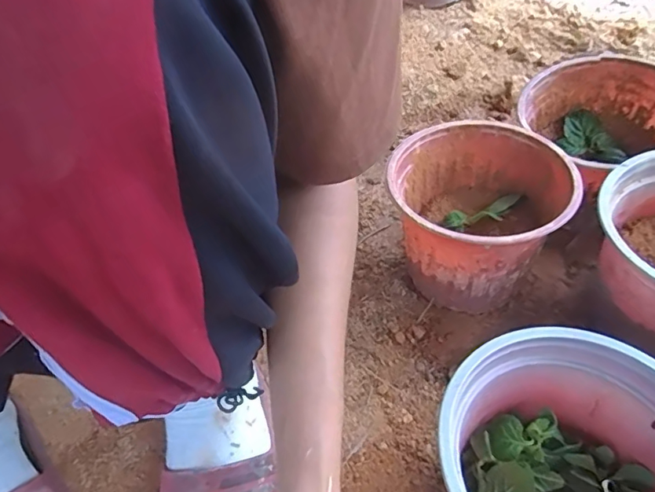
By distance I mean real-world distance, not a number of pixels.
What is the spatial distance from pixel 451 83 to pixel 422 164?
36.6 centimetres

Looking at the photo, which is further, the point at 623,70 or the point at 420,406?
the point at 623,70

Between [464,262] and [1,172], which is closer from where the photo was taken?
[1,172]

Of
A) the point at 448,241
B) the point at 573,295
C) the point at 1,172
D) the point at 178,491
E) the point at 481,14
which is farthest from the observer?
the point at 481,14

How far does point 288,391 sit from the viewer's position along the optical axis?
0.309m

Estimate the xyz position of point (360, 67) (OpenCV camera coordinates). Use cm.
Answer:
(1.5, -8.2, 22.7)

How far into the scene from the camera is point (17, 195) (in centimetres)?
10.9

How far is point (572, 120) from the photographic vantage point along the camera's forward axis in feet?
1.925

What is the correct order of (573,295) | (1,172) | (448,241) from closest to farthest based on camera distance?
(1,172) → (448,241) → (573,295)

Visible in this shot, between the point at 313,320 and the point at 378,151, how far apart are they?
111mm

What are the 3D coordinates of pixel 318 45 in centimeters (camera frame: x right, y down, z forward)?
(-0.4, -7.9, 19.6)

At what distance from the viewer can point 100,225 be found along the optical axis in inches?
4.90

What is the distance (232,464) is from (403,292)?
25.9 cm

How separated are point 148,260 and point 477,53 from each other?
0.897m

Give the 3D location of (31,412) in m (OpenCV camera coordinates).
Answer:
(-0.288, 0.162, 0.482)

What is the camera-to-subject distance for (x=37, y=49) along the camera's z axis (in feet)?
0.302

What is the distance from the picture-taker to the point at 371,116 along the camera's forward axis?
0.836ft

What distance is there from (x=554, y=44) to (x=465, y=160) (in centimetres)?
50.4

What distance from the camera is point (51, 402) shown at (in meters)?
0.491

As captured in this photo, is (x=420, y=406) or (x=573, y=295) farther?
(x=573, y=295)

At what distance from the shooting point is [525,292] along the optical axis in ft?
1.805

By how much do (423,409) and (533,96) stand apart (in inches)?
14.59

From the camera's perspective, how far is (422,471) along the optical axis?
0.434m
